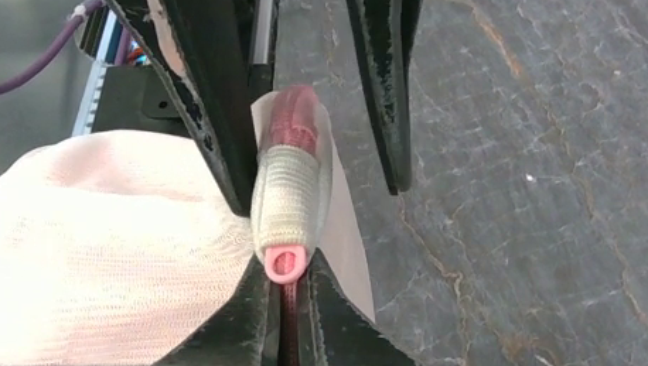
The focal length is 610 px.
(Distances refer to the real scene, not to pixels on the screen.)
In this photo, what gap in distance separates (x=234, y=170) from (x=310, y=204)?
0.019 metres

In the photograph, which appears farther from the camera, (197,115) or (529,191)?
(529,191)

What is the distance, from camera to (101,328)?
6.70 inches

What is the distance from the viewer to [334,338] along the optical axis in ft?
0.291

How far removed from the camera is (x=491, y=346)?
0.321 meters

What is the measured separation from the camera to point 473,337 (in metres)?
0.323

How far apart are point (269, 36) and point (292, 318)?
36.8cm

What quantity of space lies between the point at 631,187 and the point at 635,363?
0.349 ft

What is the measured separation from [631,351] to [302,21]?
0.301 m

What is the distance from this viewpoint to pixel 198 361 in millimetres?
79

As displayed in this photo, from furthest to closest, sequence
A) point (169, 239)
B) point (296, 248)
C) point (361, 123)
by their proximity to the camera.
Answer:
point (361, 123) → point (169, 239) → point (296, 248)

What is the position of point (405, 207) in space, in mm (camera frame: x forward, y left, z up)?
(367, -48, -14)

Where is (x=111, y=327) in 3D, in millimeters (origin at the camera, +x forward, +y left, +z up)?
(170, 60, -41)

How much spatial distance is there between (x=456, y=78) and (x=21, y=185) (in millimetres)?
301

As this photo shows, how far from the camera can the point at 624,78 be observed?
1.341ft

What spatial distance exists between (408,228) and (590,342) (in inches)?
4.42

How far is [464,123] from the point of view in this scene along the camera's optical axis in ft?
1.301

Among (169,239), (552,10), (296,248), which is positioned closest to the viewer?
(296,248)

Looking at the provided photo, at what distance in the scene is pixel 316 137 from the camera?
0.490 ft

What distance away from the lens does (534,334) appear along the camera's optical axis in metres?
0.323

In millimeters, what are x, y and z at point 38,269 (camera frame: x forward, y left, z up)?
(176, 84, -25)

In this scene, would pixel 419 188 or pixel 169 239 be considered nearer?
pixel 169 239
